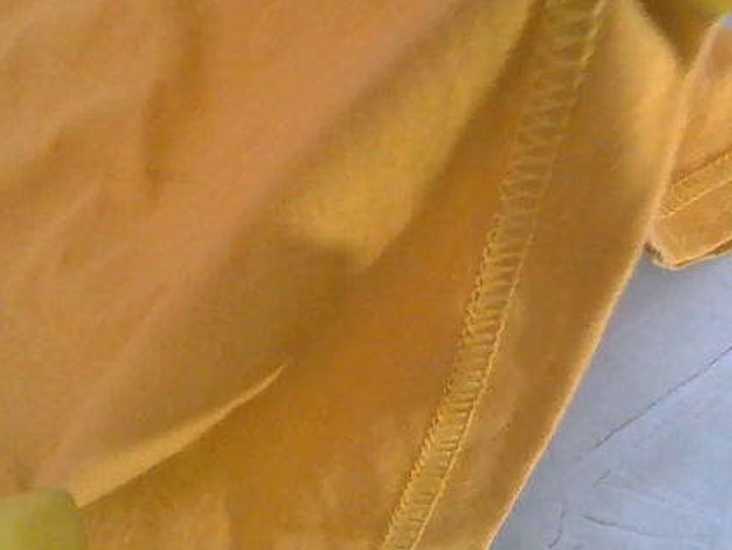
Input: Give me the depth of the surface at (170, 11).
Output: 9.7 in
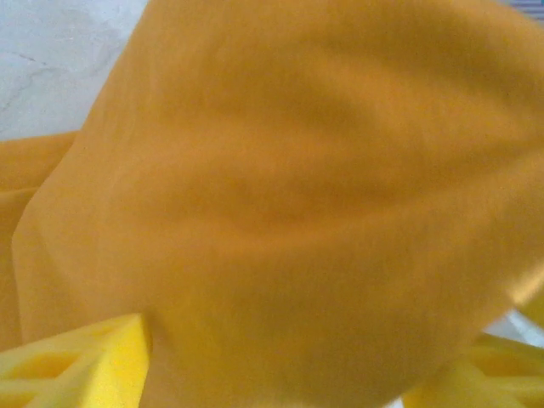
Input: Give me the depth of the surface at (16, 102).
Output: 9.2 in
